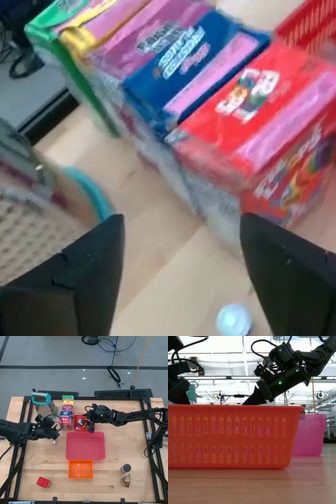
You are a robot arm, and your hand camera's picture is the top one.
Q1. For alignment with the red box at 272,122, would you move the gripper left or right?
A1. Right for the red box at 272,122.

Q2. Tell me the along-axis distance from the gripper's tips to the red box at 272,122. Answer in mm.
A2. Estimated 23 millimeters.

